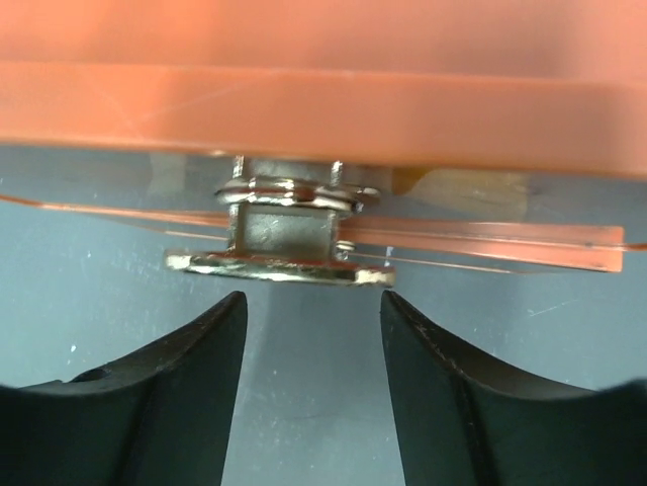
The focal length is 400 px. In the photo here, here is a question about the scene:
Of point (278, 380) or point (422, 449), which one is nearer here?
point (422, 449)

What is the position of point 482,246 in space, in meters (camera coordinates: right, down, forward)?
(0.041, 0.000, 0.103)

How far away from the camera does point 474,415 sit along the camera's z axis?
6.2 cm

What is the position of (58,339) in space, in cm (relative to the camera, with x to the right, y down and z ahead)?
(-13.0, 4.6, 19.2)

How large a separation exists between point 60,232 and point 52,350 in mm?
58

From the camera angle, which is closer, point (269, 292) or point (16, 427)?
point (16, 427)

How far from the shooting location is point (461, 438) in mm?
68

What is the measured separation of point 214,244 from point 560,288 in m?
0.16

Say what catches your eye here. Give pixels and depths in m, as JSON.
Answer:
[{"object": "brass-coloured metal latch", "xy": [283, 240], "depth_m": 0.066}]

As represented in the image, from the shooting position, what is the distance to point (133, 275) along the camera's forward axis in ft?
0.63

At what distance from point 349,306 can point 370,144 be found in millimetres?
149

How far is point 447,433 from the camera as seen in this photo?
7.5 centimetres

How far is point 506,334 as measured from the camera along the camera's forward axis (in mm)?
173

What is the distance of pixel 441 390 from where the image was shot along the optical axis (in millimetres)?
79

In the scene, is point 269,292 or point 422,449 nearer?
point 422,449

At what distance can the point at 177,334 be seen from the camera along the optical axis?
10.0cm

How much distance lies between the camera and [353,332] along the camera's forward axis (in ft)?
0.59

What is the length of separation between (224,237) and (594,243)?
5.72 inches
